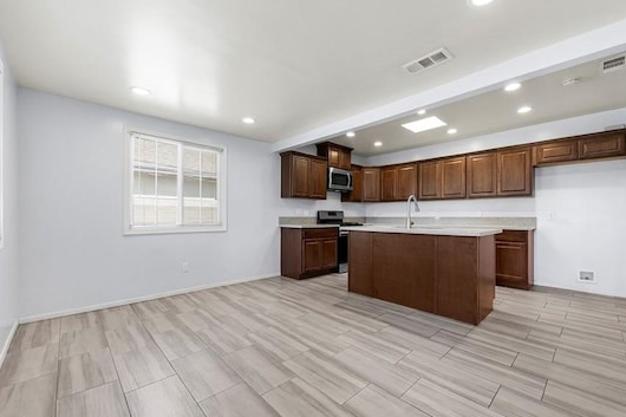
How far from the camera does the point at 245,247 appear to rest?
4788 millimetres

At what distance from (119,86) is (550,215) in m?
5.98

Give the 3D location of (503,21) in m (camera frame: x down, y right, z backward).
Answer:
(-1.31, 1.36, -2.04)

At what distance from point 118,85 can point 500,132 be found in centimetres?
544

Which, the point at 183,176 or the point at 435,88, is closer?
the point at 435,88

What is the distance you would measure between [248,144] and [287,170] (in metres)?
0.80

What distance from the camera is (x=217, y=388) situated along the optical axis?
5.85ft

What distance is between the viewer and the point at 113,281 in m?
3.50

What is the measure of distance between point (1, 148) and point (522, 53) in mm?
4402

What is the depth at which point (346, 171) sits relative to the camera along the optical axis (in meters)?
5.99

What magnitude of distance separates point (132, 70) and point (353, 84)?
6.98 ft

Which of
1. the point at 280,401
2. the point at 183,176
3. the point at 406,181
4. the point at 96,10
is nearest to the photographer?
the point at 280,401

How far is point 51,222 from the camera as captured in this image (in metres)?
3.15

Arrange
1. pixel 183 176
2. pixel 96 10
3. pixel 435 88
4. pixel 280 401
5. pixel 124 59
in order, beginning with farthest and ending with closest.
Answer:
1. pixel 183 176
2. pixel 435 88
3. pixel 124 59
4. pixel 96 10
5. pixel 280 401

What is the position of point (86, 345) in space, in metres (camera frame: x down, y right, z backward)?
(1.20, -1.97, -2.42)

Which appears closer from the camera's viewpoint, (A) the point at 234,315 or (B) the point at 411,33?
(B) the point at 411,33

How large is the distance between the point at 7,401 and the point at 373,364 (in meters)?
2.34

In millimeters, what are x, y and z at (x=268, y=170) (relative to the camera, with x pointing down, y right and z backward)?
(-670, -793, -5196)

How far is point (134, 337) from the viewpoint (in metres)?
2.58

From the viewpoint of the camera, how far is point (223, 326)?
280 cm

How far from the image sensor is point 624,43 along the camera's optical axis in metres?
2.00

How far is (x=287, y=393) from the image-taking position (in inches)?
67.0

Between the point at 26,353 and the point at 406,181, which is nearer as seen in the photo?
the point at 26,353
